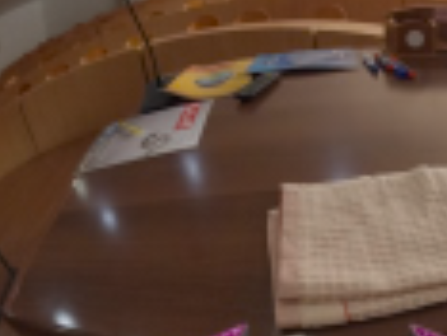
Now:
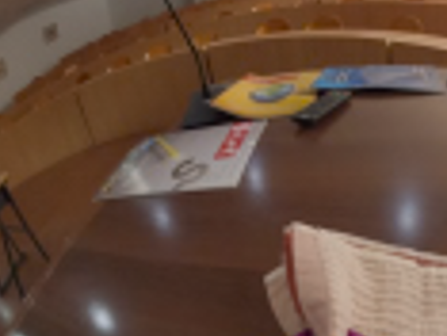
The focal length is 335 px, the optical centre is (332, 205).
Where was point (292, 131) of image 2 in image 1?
[234, 106]
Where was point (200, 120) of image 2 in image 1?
[156, 104]
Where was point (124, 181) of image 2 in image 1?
[99, 157]
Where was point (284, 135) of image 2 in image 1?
[228, 109]
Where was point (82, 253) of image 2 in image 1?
[72, 215]
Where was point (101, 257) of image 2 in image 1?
[91, 213]
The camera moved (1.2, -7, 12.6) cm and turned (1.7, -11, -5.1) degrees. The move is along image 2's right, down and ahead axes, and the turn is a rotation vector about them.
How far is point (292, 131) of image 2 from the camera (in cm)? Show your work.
In image 1: (234, 106)
Lens distortion: too large to triangulate
Depth ≈ 55.5 cm
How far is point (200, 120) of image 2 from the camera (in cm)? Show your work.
In image 1: (156, 104)
Lens distortion: too large to triangulate
Depth ≈ 61.9 cm
